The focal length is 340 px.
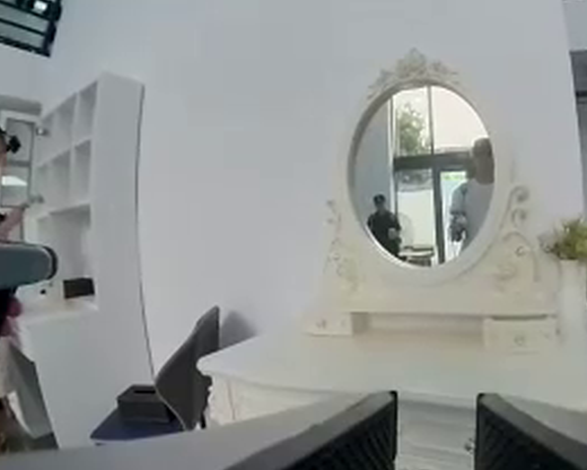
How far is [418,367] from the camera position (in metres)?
0.758

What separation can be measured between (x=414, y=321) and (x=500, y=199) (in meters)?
0.487

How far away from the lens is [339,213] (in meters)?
1.225

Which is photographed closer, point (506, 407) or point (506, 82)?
point (506, 407)

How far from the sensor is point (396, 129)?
1154 millimetres

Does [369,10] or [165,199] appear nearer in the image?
[369,10]

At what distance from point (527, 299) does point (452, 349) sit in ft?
0.936

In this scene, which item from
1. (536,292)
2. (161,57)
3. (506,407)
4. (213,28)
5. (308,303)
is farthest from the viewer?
(161,57)

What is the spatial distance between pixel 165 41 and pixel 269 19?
2.709 feet

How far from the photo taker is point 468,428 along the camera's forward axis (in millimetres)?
574

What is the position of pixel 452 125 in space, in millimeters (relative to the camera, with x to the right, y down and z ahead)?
(508, -377, 1025)

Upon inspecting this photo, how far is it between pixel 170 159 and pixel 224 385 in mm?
1293

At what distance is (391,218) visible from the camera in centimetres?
116.9

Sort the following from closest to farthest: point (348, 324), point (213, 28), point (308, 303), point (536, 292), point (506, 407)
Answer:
point (506, 407), point (536, 292), point (348, 324), point (308, 303), point (213, 28)

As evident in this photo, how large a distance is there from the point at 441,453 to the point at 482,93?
41.01 inches

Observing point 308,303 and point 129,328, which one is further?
point 129,328

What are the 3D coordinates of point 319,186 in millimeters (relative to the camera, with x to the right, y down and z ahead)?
(92, -182, 1305)

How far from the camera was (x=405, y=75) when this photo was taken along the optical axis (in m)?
1.063

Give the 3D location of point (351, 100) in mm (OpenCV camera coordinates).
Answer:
(188, -494, 1216)

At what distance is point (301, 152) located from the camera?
1.357 metres

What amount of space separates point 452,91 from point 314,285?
2.858 ft

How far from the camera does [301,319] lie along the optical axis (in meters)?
1.198

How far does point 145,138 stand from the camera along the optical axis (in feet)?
6.738
